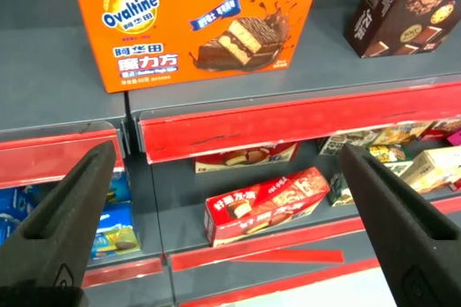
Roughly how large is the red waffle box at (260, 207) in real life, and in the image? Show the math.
Actual size ≈ 25.5 cm
Edges: (204, 224), (328, 188)
Apparent size = √((328 − 204)² + (224 − 188)²) = 129 px
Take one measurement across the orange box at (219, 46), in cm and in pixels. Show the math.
Actual size ≈ 17.2 cm
Edges: (92, 46), (295, 46)
Apparent size = 295 − 92 = 203 px
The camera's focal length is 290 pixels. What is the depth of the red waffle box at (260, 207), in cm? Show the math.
Depth = focal length × actual size ÷ apparent size = 290 × 25.5 ÷ 129 = 57.3 cm
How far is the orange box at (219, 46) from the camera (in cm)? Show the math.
Depth = focal length × actual size ÷ apparent size = 290 × 17.2 ÷ 203 = 24.6 cm
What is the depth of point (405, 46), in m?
0.297
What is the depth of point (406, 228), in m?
0.080
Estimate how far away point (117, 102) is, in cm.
26.3
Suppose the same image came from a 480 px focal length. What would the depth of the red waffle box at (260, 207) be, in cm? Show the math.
Depth = focal length × actual size ÷ apparent size = 480 × 25.5 ÷ 129 = 94.9 cm
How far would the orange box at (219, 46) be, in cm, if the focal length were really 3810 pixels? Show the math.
Depth = focal length × actual size ÷ apparent size = 3810 × 17.2 ÷ 203 = 322.8 cm
